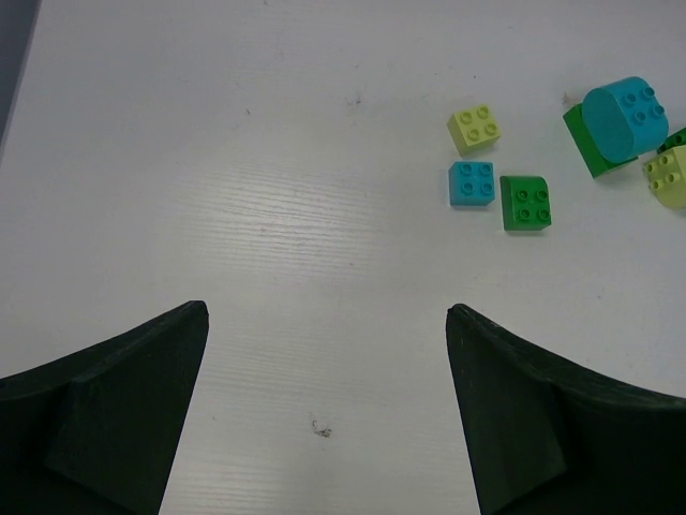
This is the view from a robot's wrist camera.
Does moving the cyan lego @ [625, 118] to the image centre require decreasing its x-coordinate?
Yes

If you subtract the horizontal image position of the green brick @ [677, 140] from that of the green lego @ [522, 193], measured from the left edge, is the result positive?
No

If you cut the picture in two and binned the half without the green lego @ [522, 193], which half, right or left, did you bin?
Left

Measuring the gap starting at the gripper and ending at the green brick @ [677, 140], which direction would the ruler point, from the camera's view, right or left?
Right

